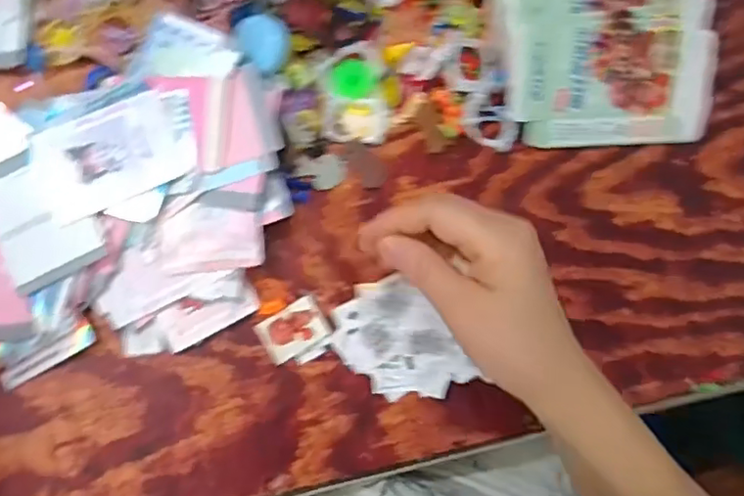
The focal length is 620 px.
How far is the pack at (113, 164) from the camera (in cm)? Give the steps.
Edge pixels: (37, 184), (191, 125)
Real size ≈ 10.6 cm
Apparent size = √((191 − 37)² + (184 − 125)²) = 165 px
Distance = focal length × real size ÷ apparent size = 620 × 10.6 ÷ 165 = 39.8 cm
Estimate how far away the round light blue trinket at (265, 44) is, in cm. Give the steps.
Edge pixels: (263, 13), (263, 75)
Real size ≈ 4.2 cm
Apparent size = 75 − 13 = 62 px
Distance = focal length × real size ÷ apparent size = 620 × 4.2 ÷ 62 = 42.0 cm
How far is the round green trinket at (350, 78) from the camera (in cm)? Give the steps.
Edge pixels: (329, 78), (378, 78)
Real size ≈ 3.4 cm
Apparent size = 378 − 329 = 49 px
Distance = focal length × real size ÷ apparent size = 620 × 3.4 ÷ 49 = 43.0 cm
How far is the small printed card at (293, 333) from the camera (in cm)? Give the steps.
Edge pixels: (266, 351), (326, 316)
Real size ≈ 4.6 cm
Apparent size = √((326 − 266)² + (351 − 316)²) = 69 px
Distance = focal length × real size ÷ apparent size = 620 × 4.6 ÷ 69 = 41.3 cm
